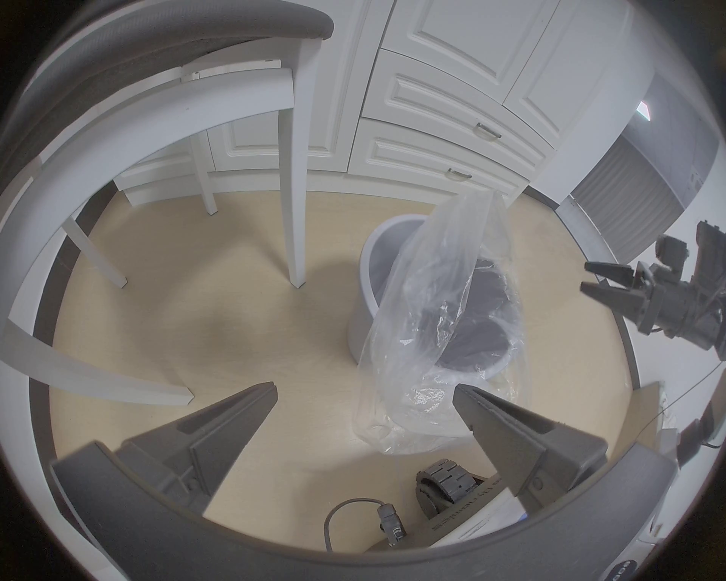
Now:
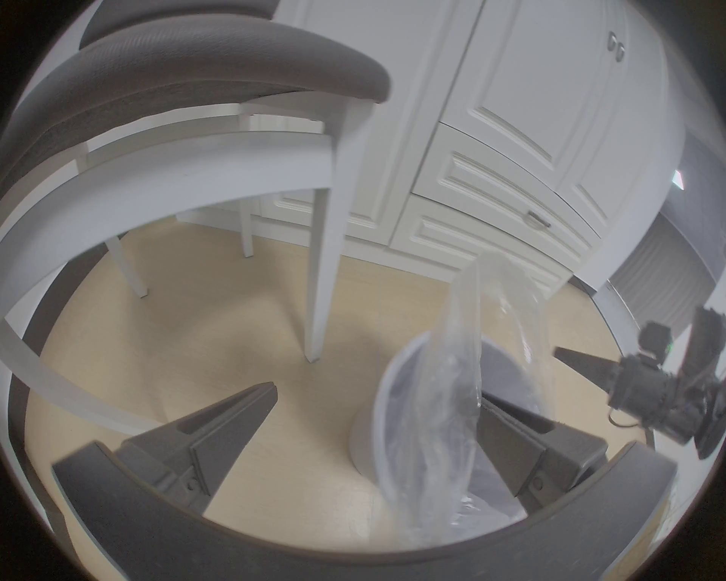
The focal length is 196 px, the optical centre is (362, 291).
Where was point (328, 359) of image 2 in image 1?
[313, 282]
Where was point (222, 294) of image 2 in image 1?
[199, 253]
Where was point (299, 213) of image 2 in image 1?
[255, 158]
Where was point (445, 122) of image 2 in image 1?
[386, 48]
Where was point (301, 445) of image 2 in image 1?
[309, 360]
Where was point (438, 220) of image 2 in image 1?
[391, 140]
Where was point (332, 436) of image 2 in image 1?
[334, 345]
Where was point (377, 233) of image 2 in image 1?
[335, 162]
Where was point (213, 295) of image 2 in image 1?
[191, 257]
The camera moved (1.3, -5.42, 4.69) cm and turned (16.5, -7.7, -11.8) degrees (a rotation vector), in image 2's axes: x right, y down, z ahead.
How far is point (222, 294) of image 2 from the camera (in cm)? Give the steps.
In image 1: (199, 253)
Lens distortion: too large to triangulate
Estimated depth ≈ 43.0 cm
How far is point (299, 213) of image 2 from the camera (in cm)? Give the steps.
In image 1: (255, 158)
Lens distortion: too large to triangulate
Estimated depth ≈ 52.6 cm
